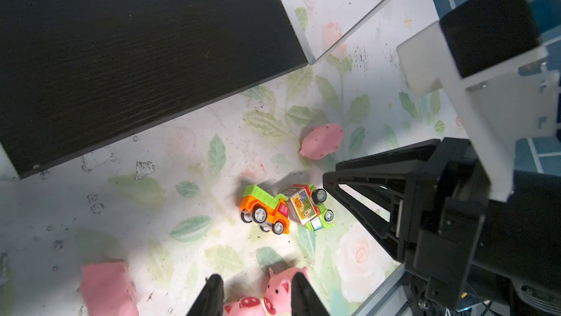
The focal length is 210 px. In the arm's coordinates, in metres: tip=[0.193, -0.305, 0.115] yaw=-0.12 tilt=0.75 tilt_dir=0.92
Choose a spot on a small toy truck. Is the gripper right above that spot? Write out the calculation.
Small toy truck: at (297, 205)
Spot straight below the gripper: (207, 237)
Offset right in the picture ≈ 0.079 m
Offset up in the picture ≈ 0.026 m
Picture right, in the arm's axes = (cos(yaw), sin(yaw)) = (cos(-0.12), sin(-0.12)) = (0.993, -0.120)
Picture up, in the arm's axes = (-sin(yaw), cos(yaw)) = (0.120, 0.993)
Move = offset right * picture right + offset up * picture up = 0.079 * (0.993, -0.120) + 0.026 * (0.120, 0.993) = (0.082, 0.016) m
New position = tip + move = (0.193, -0.305) + (0.082, 0.016) = (0.275, -0.289) m
Distance to move = sqrt(0.082^2 + 0.016^2) = 0.084 m
Lined up (within 0.02 m)? 0.084 >= 0.02, so no
